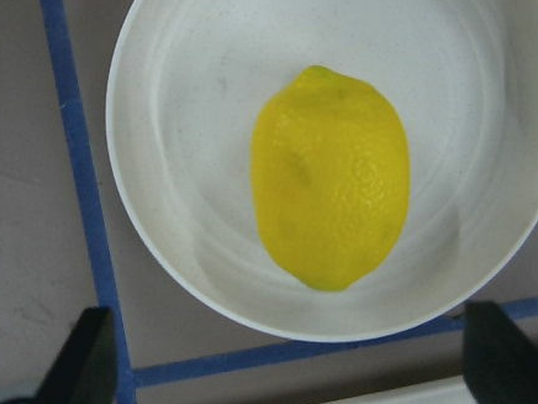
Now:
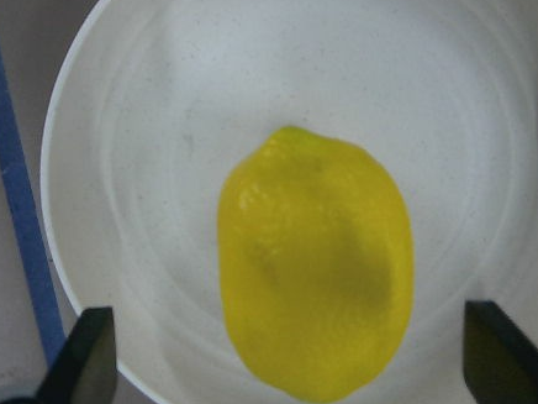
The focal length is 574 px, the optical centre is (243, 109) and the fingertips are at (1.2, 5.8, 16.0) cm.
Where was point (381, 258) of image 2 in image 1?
[390, 166]
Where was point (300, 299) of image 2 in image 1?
[326, 196]
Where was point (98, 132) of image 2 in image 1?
[148, 74]
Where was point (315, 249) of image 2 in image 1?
[339, 157]
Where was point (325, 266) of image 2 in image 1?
[346, 170]
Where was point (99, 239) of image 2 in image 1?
[147, 162]
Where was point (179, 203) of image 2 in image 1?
[212, 136]
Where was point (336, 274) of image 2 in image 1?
[355, 177]
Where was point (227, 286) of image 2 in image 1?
[266, 188]
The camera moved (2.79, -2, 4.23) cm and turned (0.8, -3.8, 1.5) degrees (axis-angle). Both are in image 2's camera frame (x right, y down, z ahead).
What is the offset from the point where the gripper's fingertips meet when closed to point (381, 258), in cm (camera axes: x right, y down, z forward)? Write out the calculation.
In image 1: (390, 166)
Lens distortion: small
With the camera's turn undone = (390, 166) rotated by (-0.8, 3.8, -1.5) degrees = (433, 171)
Disparity in y = 171 - 258 = -87 px
Pixels from centre = 171 - 109 = 62 px
Depth = (focal length * move down - pixels from centre * move ahead) / disparity = (574 * (-2) - 62 * 4.23) / (-87) = (-1148 - 262.26) / (-87) = -1410.26 / (-87) = 16.2 cm
Right of the camera = (x - centre x) * depth / focal length = (381 - 243) * 16.2 / 574 = 3.9 cm
Down from the camera = (y - centre y) * depth / focal length = (258 - 109) * 16.2 / 574 = 4.2 cm
Offset = (right, down, depth) - fingertips = (3.9, 4.2, 16.2) - (1.2, 5.8, 16.0) = (2.7, -1.6, 0.2) cm
Is that point where the fingertips would close? maybe
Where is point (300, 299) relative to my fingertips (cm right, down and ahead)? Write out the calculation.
In image 1: (326, 196)
Lens distortion: small
With the camera's turn undone = (326, 196) rotated by (-0.8, 3.8, -1.5) degrees = (368, 203)
Disparity in y = 203 - 299 = -96 px
Pixels from centre = 203 - 109 = 94 px
Depth = (focal length * move down - pixels from centre * move ahead) / disparity = (574 * (-2) - 94 * 4.23) / (-96) = (-1148 - 397.62) / (-96) = -1545.62 / (-96) = 16.1 cm
Right of the camera = (x - centre x) * depth / focal length = (300 - 243) * 16.1 / 574 = 1.6 cm
Down from the camera = (y - centre y) * depth / focal length = (299 - 109) * 16.1 / 574 = 5.3 cm
Offset = (right, down, depth) - fingertips = (1.6, 5.3, 16.1) - (1.2, 5.8, 16.0) = (0.4, -0.5, 0.1) cm
Is that point where the fingertips would close? yes
